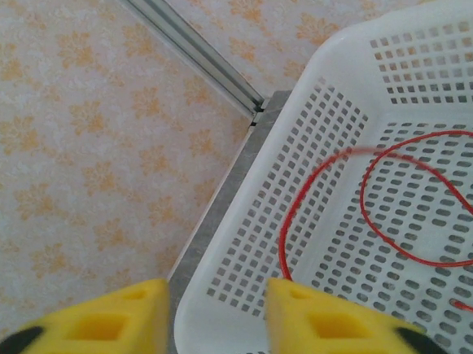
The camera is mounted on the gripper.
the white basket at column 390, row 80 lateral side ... right
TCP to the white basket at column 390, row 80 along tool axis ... 26.3 cm
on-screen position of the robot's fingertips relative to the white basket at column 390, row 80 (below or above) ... below
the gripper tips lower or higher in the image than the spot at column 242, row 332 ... higher
